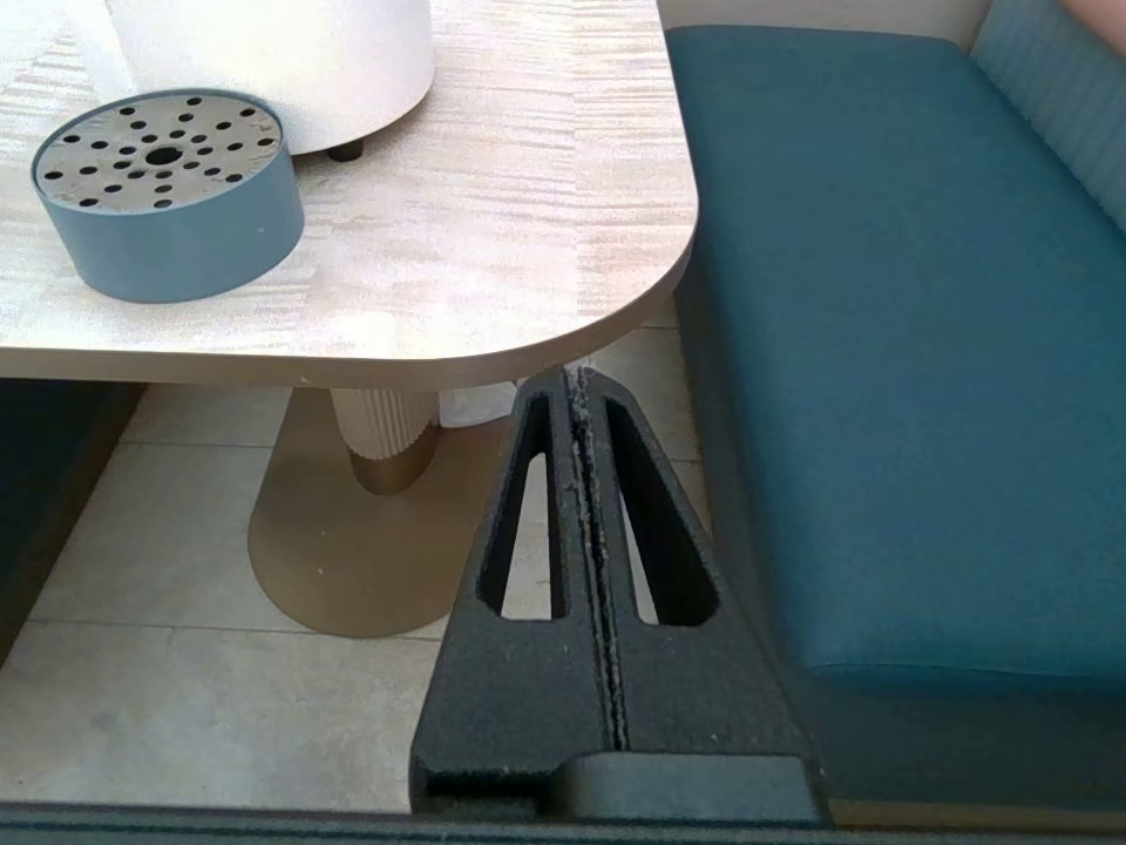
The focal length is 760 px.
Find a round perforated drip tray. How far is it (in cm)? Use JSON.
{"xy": [162, 150], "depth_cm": 37.4}
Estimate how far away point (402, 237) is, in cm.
39.9
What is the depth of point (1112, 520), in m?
0.619
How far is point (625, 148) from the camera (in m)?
0.446
